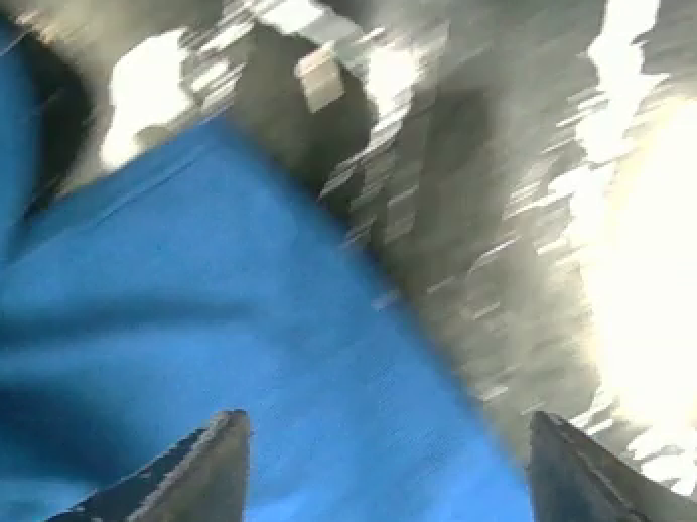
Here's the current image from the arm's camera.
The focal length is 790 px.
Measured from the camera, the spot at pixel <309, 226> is seventeen centimetres away.
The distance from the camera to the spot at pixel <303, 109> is seventeen centimetres.
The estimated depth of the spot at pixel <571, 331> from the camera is nineteen centimetres.
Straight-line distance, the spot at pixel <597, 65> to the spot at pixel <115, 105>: ten centimetres.
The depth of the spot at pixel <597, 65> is seventeen centimetres.
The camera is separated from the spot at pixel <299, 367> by nineteen centimetres.
